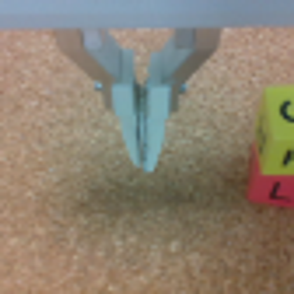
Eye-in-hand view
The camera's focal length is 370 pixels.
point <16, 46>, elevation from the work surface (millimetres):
0
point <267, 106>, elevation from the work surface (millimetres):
69
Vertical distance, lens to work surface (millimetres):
213
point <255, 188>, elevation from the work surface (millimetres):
19
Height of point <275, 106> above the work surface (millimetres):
70
